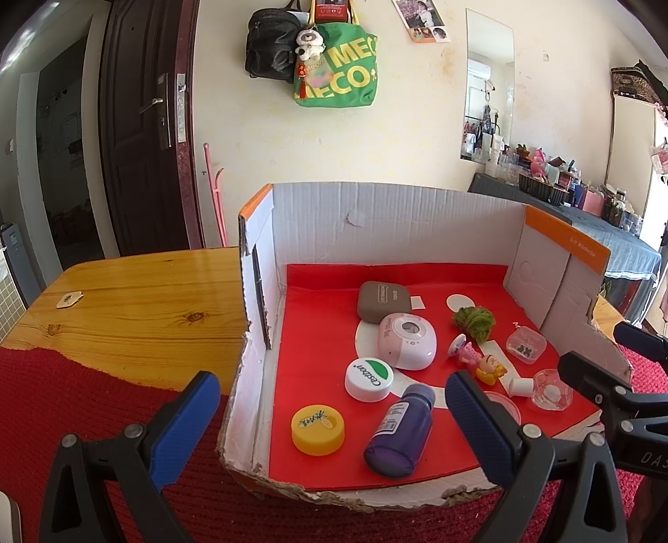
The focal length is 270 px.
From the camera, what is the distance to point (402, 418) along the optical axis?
119 millimetres

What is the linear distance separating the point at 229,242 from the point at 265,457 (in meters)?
1.277

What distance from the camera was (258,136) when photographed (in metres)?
1.056

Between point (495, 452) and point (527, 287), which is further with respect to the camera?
point (527, 287)

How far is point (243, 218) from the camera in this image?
0.438 ft

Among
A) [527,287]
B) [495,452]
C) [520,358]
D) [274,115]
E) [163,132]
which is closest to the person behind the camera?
[495,452]

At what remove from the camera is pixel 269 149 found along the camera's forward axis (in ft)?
3.575

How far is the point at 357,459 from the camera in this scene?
0.400ft

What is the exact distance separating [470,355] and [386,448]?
0.375 feet

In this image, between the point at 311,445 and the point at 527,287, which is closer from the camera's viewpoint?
the point at 311,445

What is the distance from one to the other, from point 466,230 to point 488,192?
104.9 centimetres

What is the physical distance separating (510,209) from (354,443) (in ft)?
0.904

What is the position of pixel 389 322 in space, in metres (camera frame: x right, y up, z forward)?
(0.042, -0.038, 0.200)

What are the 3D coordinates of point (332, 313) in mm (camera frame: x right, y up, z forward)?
(-1, -38, 245)

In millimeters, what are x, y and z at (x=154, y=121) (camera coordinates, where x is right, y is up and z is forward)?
(-581, 509, 656)

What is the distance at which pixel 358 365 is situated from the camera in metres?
0.174

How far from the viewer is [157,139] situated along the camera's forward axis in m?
0.687

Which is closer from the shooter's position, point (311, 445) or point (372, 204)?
point (311, 445)

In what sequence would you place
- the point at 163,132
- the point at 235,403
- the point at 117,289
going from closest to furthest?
1. the point at 235,403
2. the point at 117,289
3. the point at 163,132

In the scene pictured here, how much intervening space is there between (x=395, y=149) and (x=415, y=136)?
120mm

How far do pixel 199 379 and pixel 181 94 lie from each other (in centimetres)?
89.0

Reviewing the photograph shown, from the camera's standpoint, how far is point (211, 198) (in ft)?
3.787

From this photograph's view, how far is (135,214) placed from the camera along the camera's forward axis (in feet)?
3.025
